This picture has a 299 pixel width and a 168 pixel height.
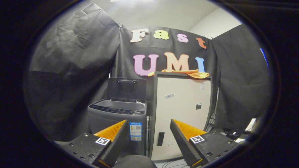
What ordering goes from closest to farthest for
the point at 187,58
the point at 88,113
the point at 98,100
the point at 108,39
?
the point at 88,113 → the point at 98,100 → the point at 108,39 → the point at 187,58

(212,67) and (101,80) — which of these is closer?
(101,80)

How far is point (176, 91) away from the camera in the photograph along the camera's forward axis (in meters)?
0.393

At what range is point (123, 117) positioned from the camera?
343mm

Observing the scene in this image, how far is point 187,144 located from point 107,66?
2.917 feet

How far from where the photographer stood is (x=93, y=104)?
0.425 m

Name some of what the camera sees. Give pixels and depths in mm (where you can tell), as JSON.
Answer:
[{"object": "dark sleeve", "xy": [135, 164]}, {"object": "dark grey top-loading washing machine", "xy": [118, 116], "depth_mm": 341}]

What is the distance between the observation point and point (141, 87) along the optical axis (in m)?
0.679

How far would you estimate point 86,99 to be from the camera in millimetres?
521

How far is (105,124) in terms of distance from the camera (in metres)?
0.328

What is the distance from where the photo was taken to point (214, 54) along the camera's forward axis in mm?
995

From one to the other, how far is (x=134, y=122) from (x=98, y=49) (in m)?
0.738

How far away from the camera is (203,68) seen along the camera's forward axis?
942mm

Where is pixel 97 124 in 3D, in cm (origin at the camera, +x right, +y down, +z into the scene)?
(-28.7, 24.9, 32.7)

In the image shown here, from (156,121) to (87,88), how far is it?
0.577m

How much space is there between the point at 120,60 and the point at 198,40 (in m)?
1.313

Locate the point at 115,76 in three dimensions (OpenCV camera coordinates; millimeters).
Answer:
(-376, -102, 844)

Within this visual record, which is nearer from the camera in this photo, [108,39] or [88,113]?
[88,113]
